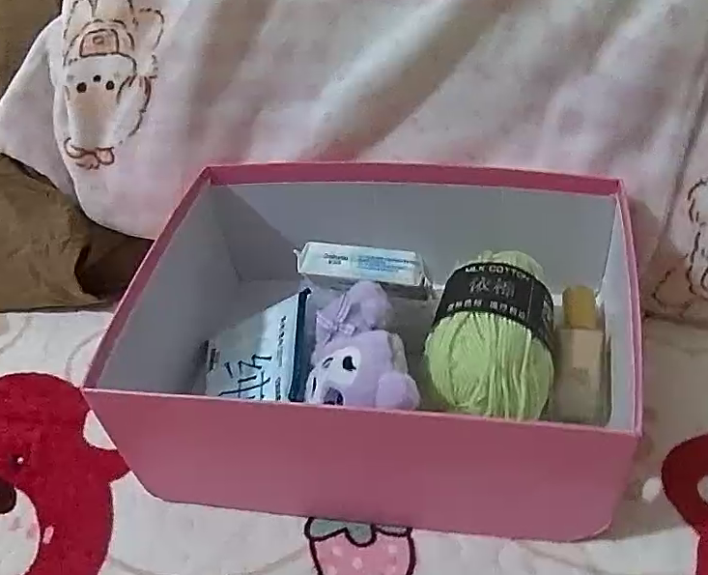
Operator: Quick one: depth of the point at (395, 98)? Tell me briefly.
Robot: Its depth is about 0.480 meters.
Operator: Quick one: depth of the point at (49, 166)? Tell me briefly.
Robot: Its depth is about 0.545 meters.
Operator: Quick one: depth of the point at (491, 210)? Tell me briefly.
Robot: Its depth is about 0.473 meters.
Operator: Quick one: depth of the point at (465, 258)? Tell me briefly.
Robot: Its depth is about 0.504 meters.
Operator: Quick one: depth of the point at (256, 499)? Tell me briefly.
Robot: Its depth is about 0.400 meters.
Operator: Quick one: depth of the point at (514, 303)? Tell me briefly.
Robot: Its depth is about 0.412 meters.
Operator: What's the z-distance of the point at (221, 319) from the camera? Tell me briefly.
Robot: It's about 0.532 meters away.
